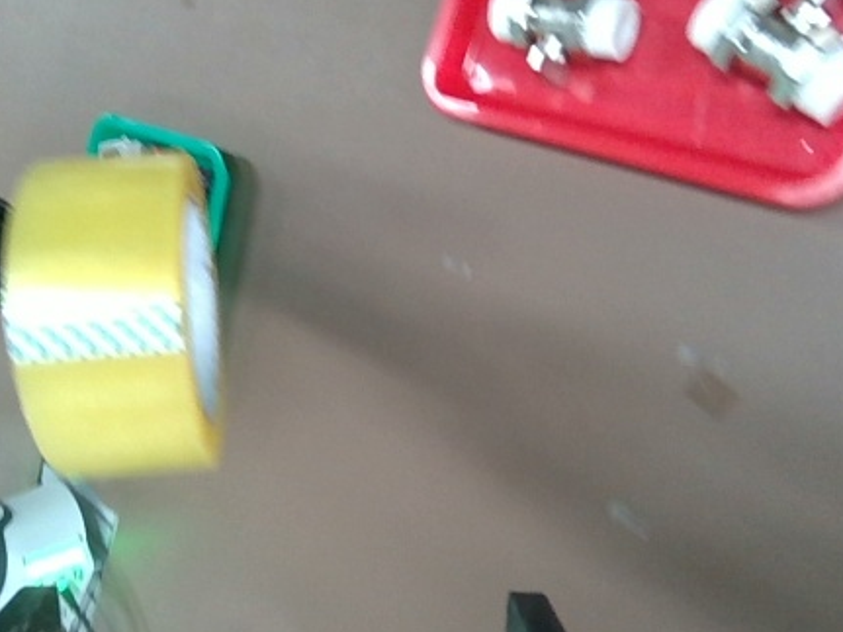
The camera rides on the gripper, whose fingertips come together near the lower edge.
The gripper needs to line up with the tape at pixel (108, 265); what side-to-side move does that take? Report lengths in cm.
=> Left by 6.8 cm.
camera to the tape at pixel (108, 265) distance pls
Report lengths in cm.
=> 25.8 cm.
Hand frame: the tape at pixel (108, 265)'s up/down offset from the tool axis? Report lengths in cm.
=> Up by 7.1 cm.
